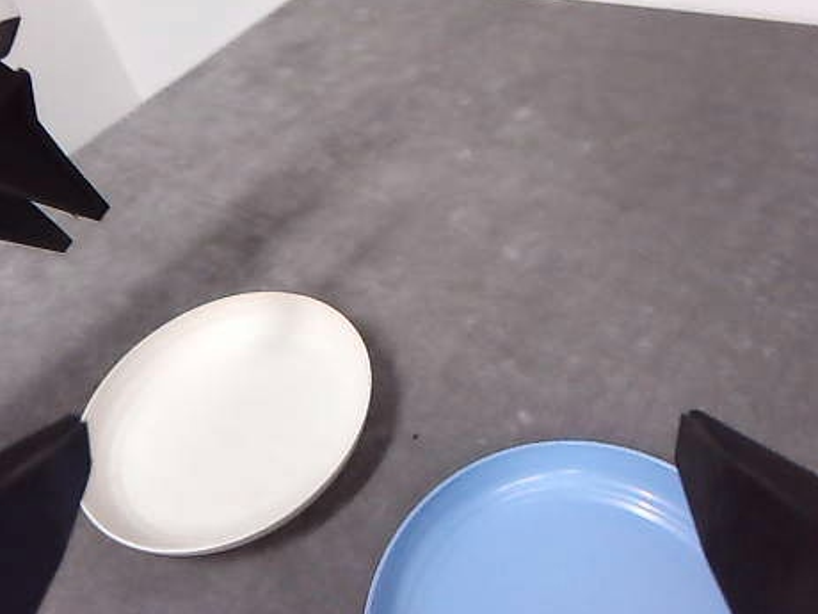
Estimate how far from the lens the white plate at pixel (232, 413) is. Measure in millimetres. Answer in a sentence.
In camera coordinates, the white plate at pixel (232, 413) has a depth of 537 millimetres.
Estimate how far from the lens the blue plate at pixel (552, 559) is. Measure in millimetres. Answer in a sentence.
In camera coordinates, the blue plate at pixel (552, 559) has a depth of 412 millimetres.
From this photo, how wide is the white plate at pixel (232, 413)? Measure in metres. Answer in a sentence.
Side to side, the width of the white plate at pixel (232, 413) is about 0.198 metres.
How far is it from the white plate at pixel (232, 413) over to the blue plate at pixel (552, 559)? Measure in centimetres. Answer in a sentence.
The vector from the white plate at pixel (232, 413) to the blue plate at pixel (552, 559) has a length of 23.1 centimetres.
